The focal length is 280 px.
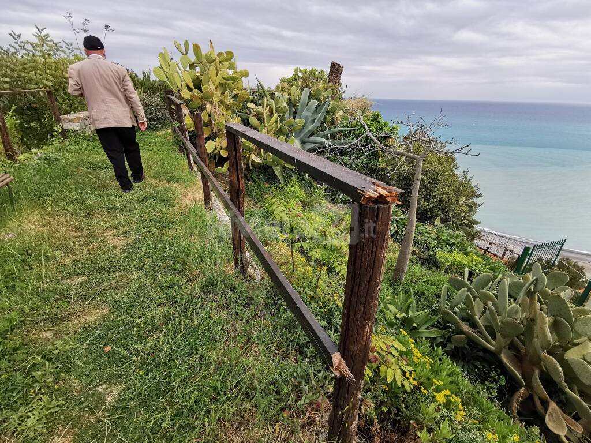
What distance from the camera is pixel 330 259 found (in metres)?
2.57

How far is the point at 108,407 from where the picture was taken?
138cm

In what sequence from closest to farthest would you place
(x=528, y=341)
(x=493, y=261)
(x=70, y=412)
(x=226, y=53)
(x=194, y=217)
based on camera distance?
1. (x=70, y=412)
2. (x=528, y=341)
3. (x=194, y=217)
4. (x=226, y=53)
5. (x=493, y=261)

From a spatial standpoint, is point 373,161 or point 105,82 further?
point 373,161

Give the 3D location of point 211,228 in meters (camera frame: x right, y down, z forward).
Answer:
(-0.98, 0.08, 3.24)

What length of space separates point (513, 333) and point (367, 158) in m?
6.80

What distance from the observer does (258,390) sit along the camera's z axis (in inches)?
57.7

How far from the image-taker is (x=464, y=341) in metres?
2.78

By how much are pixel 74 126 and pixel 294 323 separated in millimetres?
7767

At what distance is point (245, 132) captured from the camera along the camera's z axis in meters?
1.77

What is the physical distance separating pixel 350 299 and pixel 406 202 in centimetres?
870

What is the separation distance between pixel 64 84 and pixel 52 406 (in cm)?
902

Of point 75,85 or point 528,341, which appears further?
point 75,85

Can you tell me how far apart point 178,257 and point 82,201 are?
1.92 meters

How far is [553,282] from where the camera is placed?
336 cm

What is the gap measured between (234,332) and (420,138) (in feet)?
12.3

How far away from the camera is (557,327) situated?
8.08ft

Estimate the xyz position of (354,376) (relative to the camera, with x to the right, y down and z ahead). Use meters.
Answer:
(0.24, 0.63, 1.13)

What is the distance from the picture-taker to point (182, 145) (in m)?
6.84

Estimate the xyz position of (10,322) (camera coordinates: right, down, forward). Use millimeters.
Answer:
(-1824, 647, 1780)

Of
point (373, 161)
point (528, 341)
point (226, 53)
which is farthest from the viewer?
point (373, 161)

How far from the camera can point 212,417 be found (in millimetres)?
1328

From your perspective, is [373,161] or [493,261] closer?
[493,261]
